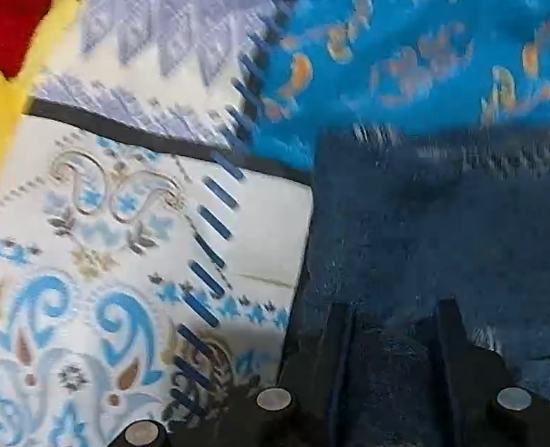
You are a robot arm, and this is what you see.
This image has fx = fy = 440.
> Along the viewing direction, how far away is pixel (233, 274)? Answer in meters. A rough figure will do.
0.14 m
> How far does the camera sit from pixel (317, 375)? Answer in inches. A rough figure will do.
3 in
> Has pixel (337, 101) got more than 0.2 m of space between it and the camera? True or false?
False
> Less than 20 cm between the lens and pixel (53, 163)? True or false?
True
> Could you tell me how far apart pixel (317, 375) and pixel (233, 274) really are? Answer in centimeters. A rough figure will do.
6 cm
